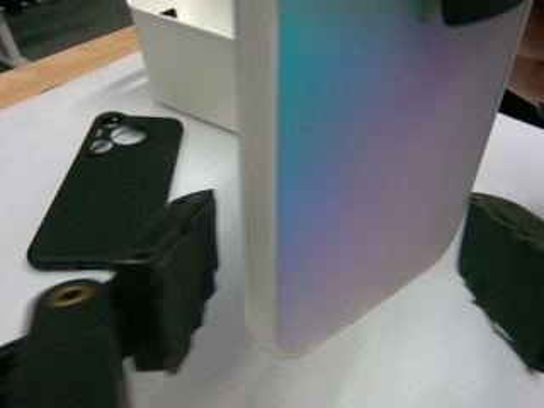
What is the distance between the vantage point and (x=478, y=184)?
333 millimetres

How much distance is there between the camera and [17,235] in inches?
10.22

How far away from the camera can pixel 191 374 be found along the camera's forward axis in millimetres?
203

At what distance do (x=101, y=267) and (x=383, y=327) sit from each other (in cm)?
18.2

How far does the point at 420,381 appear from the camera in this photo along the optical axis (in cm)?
20.6

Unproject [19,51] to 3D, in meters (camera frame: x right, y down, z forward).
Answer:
(-1.061, -0.644, 1.646)

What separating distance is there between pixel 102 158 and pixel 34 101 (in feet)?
0.420

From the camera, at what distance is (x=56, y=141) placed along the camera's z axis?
329 millimetres

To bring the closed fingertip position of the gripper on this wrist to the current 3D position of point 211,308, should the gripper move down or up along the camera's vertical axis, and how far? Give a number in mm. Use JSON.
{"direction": "down", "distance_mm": 58}

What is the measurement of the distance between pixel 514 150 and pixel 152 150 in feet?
1.201

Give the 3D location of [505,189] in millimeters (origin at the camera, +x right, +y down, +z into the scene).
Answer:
(223, -14, 331)

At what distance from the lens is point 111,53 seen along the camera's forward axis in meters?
0.483

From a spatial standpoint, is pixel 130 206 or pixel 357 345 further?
pixel 130 206

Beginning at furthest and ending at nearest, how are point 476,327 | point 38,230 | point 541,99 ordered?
point 38,230 > point 476,327 > point 541,99

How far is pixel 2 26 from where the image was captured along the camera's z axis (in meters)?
1.439

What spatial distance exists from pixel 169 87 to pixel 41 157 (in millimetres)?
121

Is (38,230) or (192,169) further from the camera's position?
(192,169)

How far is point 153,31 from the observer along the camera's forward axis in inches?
12.31

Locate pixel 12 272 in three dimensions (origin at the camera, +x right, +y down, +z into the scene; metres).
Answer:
(-0.159, 0.042, 0.240)

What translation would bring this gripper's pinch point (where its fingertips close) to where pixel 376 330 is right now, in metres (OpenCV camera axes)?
(0.045, 0.073, 0.115)

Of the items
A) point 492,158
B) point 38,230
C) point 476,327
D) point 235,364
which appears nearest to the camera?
point 235,364

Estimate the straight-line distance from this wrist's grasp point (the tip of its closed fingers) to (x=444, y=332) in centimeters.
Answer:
16.6

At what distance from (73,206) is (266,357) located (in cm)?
16.8

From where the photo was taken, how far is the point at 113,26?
190.4 cm

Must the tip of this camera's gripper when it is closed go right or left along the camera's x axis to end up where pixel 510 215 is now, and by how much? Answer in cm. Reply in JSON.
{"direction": "right", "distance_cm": 2.8}

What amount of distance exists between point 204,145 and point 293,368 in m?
0.209

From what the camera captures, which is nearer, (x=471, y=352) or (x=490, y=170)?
(x=471, y=352)
